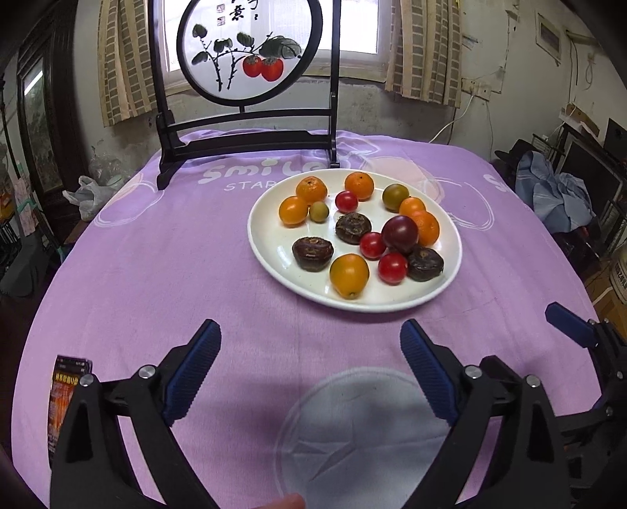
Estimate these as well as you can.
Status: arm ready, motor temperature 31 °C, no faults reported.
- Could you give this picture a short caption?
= Assorted fruit on a white plate
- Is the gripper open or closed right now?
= The gripper is open.
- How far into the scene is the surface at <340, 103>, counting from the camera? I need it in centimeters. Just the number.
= 89.7
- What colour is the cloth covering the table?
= Light purple
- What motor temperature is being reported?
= 31 °C
